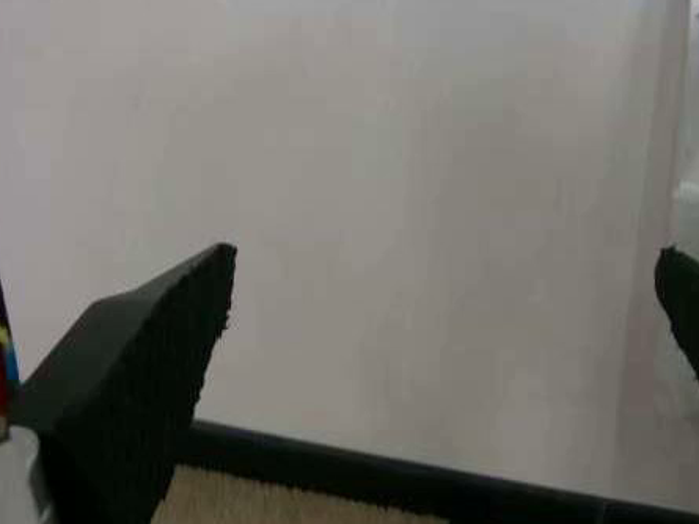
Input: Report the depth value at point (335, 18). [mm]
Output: 437
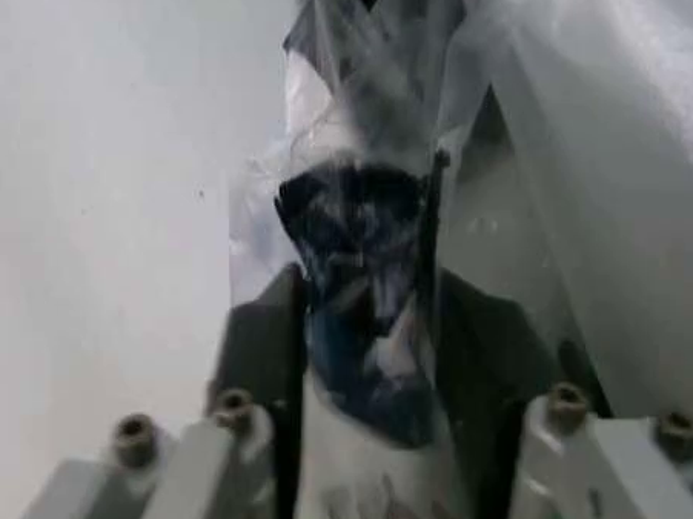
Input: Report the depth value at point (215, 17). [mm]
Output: 201
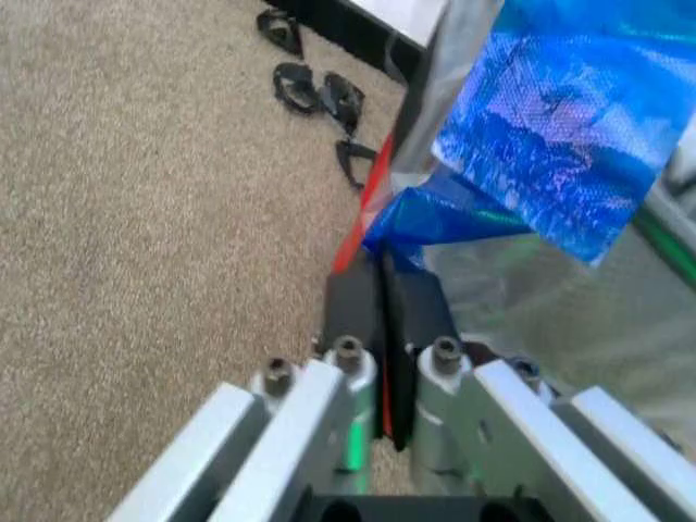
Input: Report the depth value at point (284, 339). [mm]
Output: 323
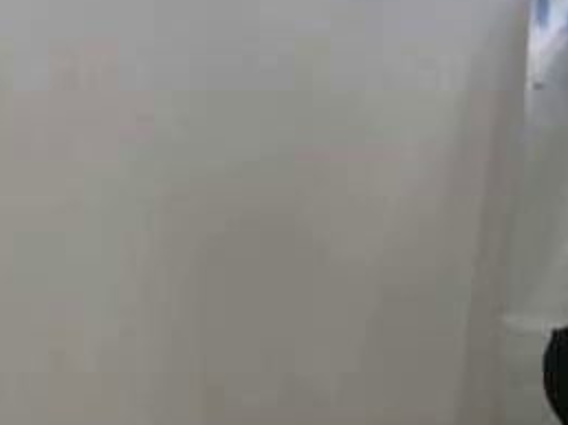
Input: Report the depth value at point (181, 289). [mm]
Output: 469
